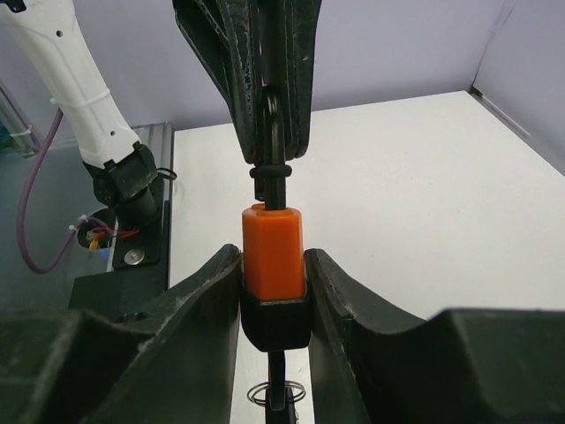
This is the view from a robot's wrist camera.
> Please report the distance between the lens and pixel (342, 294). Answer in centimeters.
The distance between the lens and pixel (342, 294) is 8.9 cm.
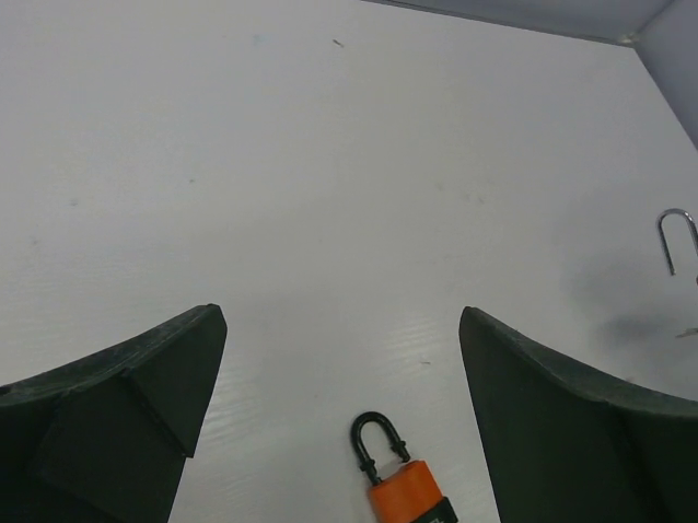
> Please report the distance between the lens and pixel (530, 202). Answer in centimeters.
The distance between the lens and pixel (530, 202) is 44.5 cm.
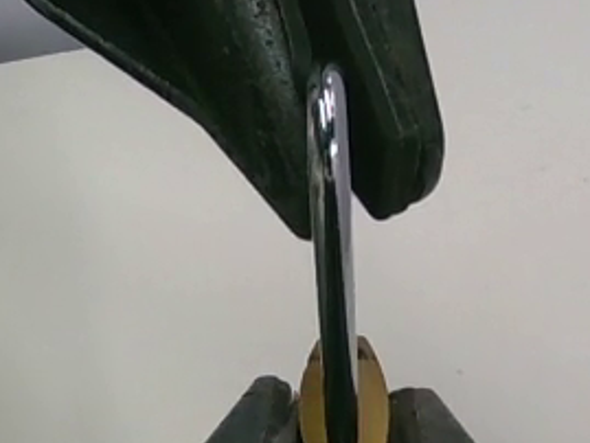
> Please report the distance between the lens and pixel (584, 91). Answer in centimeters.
The distance between the lens and pixel (584, 91) is 69.3 cm.
